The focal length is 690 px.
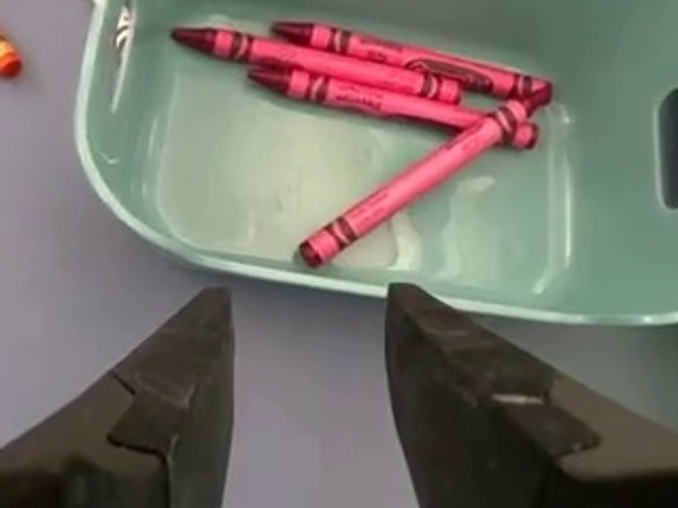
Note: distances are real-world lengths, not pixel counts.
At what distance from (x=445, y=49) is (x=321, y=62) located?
0.045 meters

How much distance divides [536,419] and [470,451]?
1.4 centimetres

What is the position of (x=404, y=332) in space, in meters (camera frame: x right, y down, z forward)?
(0.009, 0.011, 0.099)

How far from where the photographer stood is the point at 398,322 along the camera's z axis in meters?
0.102

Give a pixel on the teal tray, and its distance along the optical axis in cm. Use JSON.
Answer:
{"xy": [421, 81], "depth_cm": 22.1}

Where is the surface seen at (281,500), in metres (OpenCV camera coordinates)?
(-0.016, 0.067, 0.192)

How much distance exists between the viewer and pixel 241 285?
7.99 inches

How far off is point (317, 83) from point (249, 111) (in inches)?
0.89

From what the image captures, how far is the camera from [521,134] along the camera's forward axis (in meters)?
0.225

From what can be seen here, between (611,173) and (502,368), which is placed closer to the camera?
(502,368)

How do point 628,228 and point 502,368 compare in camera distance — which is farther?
point 628,228

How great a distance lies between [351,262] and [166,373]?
134 mm

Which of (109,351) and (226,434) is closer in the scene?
(226,434)

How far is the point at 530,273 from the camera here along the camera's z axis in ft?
0.724

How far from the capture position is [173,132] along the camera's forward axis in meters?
0.203

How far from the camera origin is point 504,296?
0.708 ft

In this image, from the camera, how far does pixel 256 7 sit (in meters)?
0.214

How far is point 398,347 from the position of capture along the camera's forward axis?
0.337 ft
